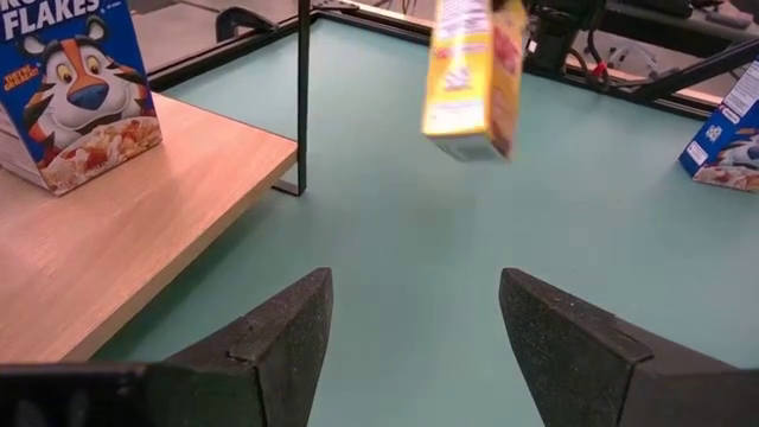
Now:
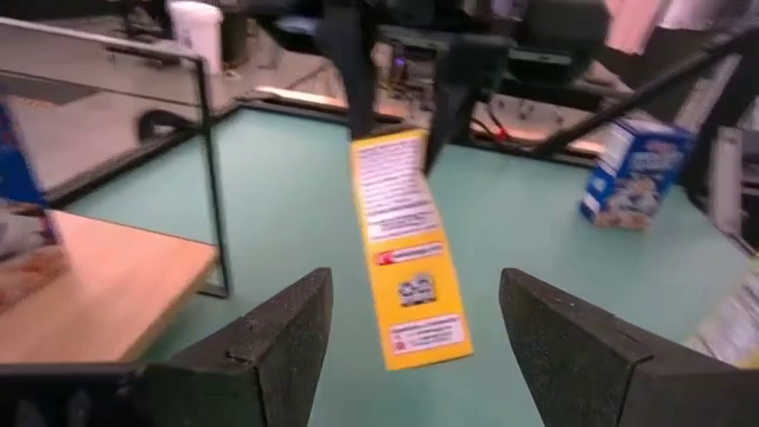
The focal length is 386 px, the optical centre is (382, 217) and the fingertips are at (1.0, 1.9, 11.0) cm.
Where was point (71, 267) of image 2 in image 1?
[162, 142]
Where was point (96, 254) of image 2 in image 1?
[184, 134]
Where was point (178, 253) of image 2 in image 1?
[259, 143]
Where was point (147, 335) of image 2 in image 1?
[225, 218]
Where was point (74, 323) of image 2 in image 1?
[163, 194]
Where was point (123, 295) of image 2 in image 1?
[208, 175]
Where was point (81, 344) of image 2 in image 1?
[170, 212]
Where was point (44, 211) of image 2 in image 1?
[142, 79]
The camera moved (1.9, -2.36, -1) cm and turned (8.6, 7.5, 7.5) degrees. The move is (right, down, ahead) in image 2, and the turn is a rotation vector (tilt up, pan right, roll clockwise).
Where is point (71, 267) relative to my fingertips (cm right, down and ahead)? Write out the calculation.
In image 1: (162, 142)
Lens distortion: small
With the camera's turn undone = (162, 142) rotated by (-8.6, -7.5, -7.5) degrees = (88, 232)
Parallax in y = 232 - 267 = -35 px
Pixels from centre = 232 - 217 = 15 px
Depth = (focal length * move down - pixels from centre * move ahead) / parallax = (386 * (-2.36) - 15 * (-1)) / (-35) = (-910.96 - (-15)) / (-35) = -895.96 / (-35) = 25.6 cm
Right of the camera ~ -21.0 cm
Down from the camera ~ 3.4 cm
Offset = (right, down, depth) - fingertips = (-21.0, 3.4, 25.6) - (1.0, 1.9, 11.0) = (-22.0, 1.5, 14.6) cm
Is that point where the fingertips would close? no
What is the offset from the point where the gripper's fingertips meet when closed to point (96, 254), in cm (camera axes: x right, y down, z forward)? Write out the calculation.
In image 1: (184, 134)
Lens distortion: small
With the camera's turn undone = (184, 134) rotated by (-8.6, -7.5, -7.5) degrees = (113, 220)
Parallax in y = 220 - 254 = -34 px
Pixels from centre = 220 - 217 = 3 px
Depth = (focal length * move down - pixels from centre * move ahead) / parallax = (386 * (-2.36) - 3 * (-1)) / (-34) = (-910.96 - (-3)) / (-34) = -907.96 / (-34) = 26.7 cm
Right of the camera ~ -20.1 cm
Down from the camera ~ 2.6 cm
Offset = (right, down, depth) - fingertips = (-20.1, 2.6, 26.7) - (1.0, 1.9, 11.0) = (-21.1, 0.7, 15.7) cm
Is that point where the fingertips would close? no
